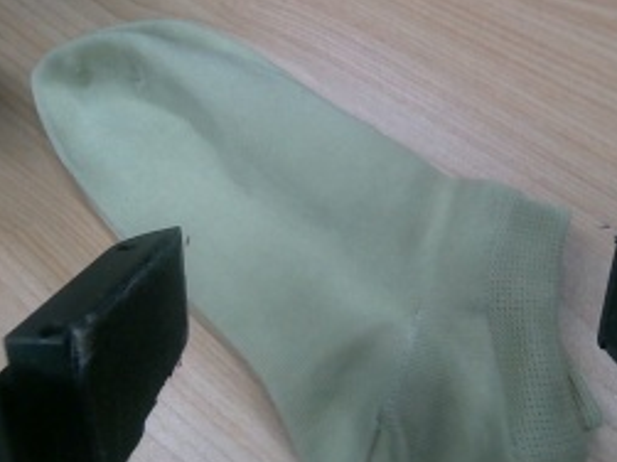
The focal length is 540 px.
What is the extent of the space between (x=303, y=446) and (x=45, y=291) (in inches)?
3.82

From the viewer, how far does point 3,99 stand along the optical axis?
210 millimetres

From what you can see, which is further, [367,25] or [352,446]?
[367,25]

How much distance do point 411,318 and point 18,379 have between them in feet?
0.323

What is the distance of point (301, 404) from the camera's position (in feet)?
0.467

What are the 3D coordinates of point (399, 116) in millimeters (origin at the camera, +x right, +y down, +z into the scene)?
(31, -38, 179)

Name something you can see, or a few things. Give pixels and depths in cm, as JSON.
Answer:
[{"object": "sock", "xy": [337, 298], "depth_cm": 14.4}]

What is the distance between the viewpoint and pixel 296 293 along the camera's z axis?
0.152 m

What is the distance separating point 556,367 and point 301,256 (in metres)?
0.074

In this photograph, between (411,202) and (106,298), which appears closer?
(106,298)

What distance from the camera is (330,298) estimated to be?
145 millimetres

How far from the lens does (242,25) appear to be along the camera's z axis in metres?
0.206

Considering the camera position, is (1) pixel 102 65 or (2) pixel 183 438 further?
(1) pixel 102 65

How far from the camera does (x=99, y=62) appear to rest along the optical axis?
0.190 metres

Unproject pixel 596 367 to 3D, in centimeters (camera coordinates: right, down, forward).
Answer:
(7.8, 3.7, 13.9)

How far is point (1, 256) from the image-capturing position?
7.20 inches

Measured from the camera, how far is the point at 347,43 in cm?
19.4
